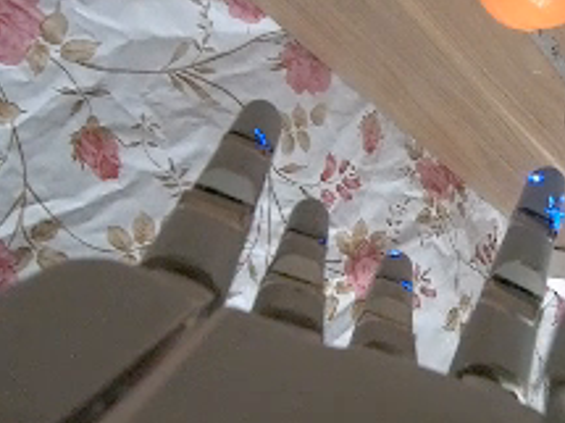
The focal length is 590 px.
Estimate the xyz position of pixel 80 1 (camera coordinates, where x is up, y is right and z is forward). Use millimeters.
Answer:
(153, -148, 525)

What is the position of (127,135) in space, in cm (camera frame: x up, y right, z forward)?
(5.8, -11.9, 54.1)

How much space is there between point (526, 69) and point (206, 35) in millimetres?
292

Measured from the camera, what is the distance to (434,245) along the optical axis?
2.240 ft

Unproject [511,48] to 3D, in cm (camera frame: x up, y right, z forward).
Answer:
(12.5, 18.6, 45.3)

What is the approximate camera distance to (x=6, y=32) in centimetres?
50.4

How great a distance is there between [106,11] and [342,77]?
0.227 metres

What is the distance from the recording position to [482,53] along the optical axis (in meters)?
0.478

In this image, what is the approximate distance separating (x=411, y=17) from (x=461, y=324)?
35.9 centimetres

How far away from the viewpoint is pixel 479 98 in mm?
544

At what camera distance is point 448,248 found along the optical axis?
2.269 ft

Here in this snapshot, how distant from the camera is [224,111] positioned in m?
0.576

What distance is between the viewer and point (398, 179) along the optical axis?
2.190 ft

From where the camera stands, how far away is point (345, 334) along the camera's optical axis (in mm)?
613

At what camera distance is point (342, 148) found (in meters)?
0.634
